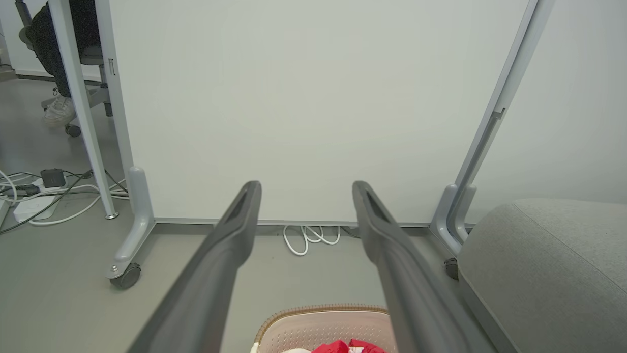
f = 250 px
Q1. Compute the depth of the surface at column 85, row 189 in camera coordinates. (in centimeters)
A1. About 92.1 centimeters.

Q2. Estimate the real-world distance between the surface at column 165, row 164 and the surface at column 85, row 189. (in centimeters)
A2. About 55.3 centimeters.

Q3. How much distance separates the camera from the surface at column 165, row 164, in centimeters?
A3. About 65.5 centimeters.

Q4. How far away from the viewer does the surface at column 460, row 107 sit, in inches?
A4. About 27.0 inches.

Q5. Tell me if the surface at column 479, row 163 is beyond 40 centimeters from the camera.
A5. Yes.

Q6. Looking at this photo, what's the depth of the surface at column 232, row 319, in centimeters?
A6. About 57.7 centimeters.

